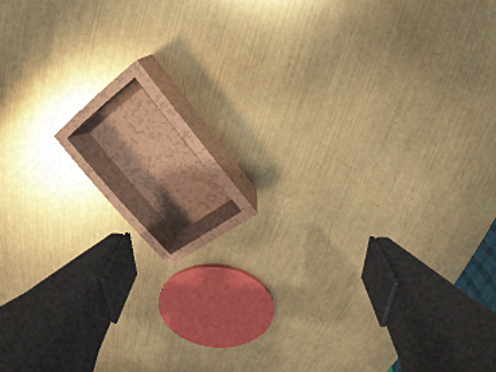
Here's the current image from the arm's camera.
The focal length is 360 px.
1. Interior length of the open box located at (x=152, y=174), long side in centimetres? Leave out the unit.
10
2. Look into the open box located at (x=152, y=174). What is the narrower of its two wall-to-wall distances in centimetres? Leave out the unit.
6
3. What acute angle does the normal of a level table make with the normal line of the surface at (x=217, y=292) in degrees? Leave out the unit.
0
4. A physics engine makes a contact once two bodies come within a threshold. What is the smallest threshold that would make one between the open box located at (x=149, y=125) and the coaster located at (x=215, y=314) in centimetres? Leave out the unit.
3
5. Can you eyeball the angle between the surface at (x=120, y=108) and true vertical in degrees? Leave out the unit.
89
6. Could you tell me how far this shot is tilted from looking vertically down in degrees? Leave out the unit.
26
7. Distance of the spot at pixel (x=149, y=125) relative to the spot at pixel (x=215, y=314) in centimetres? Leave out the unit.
17
